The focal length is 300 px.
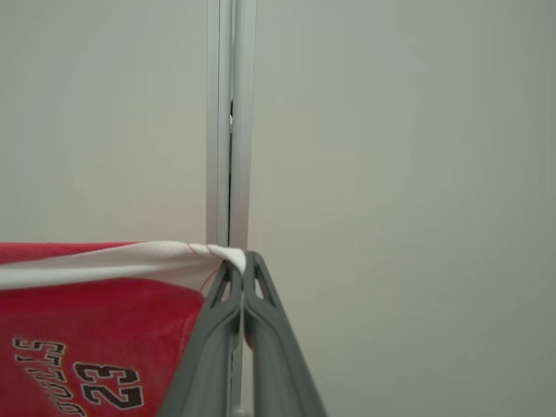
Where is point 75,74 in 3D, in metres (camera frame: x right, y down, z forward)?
(-0.338, -0.225, 0.472)

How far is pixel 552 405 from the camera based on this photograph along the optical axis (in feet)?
1.666

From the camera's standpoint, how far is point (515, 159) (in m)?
0.487

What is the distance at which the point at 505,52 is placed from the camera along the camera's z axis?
479mm

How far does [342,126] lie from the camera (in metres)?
0.491

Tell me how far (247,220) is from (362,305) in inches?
9.51

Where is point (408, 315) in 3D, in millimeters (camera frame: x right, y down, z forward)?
(214, 177, 505)

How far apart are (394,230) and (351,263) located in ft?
0.276

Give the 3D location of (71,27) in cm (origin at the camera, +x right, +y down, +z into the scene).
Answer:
(-33.8, -29.9, 46.5)

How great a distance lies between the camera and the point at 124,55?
472mm

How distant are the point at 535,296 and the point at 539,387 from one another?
163mm

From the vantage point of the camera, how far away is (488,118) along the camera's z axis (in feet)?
1.590

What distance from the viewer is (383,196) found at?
19.52 inches

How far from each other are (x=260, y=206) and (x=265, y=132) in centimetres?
12.0

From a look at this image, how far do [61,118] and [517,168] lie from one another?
73.2 centimetres

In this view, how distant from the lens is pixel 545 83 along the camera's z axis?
48.0cm

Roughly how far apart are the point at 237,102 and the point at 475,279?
1.549 ft

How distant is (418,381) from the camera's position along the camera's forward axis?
512mm
